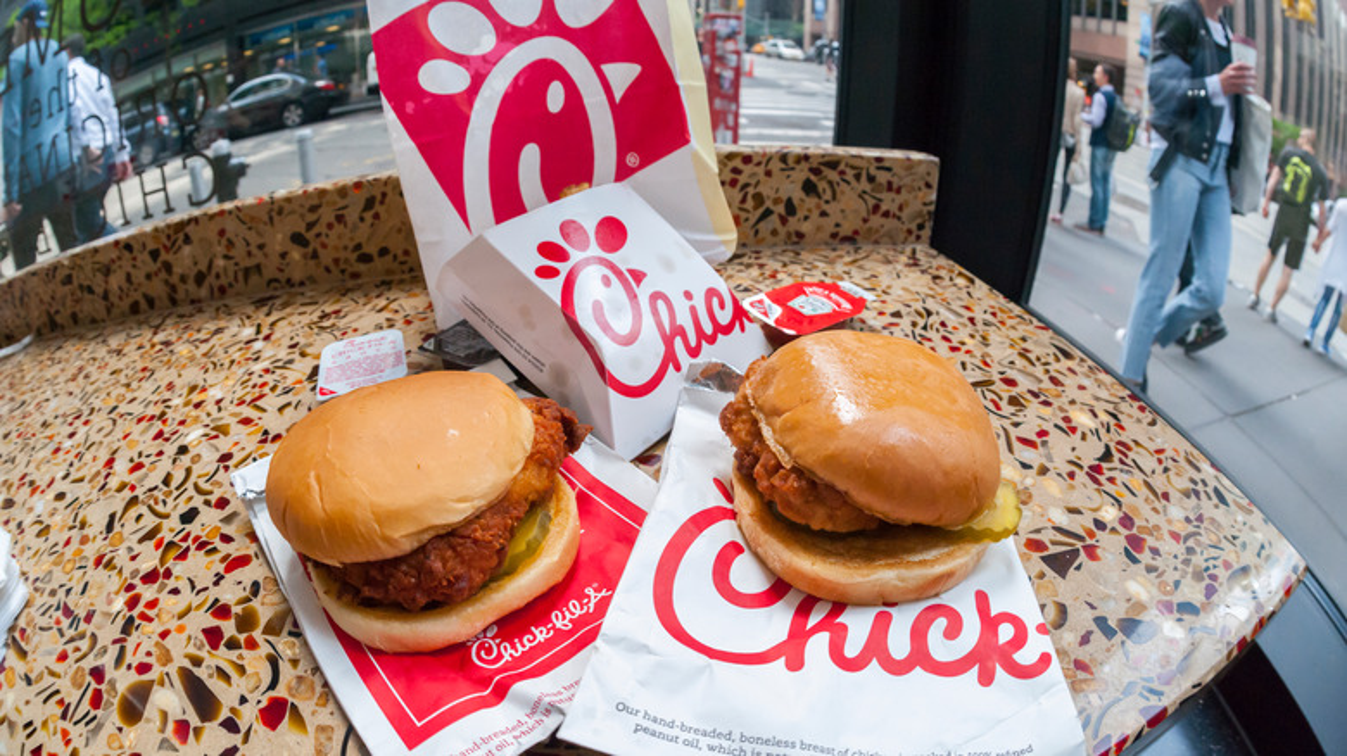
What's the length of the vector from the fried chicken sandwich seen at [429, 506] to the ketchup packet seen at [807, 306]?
The Euclidean distance from the fried chicken sandwich seen at [429, 506] to the ketchup packet seen at [807, 306] measures 240 mm.

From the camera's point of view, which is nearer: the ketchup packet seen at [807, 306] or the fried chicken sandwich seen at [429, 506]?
Between the ketchup packet seen at [807, 306] and the fried chicken sandwich seen at [429, 506], the lens is nearest to the fried chicken sandwich.

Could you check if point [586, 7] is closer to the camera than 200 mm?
no

